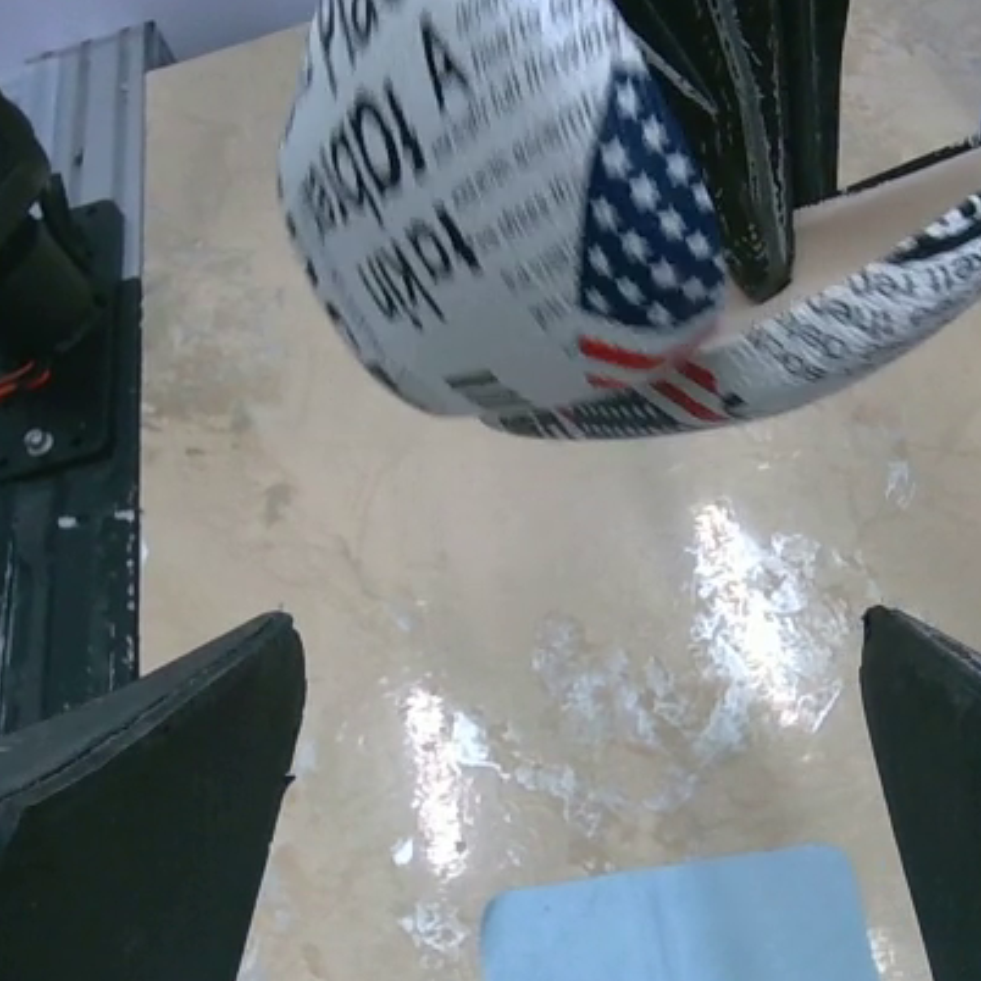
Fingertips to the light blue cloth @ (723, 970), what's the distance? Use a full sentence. From the end effector fingertips to the light blue cloth it is 23.0 cm.
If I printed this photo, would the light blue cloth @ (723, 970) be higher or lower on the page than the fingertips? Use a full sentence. In the photo, the light blue cloth @ (723, 970) appears lower than the fingertips.
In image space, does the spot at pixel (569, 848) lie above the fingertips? No.
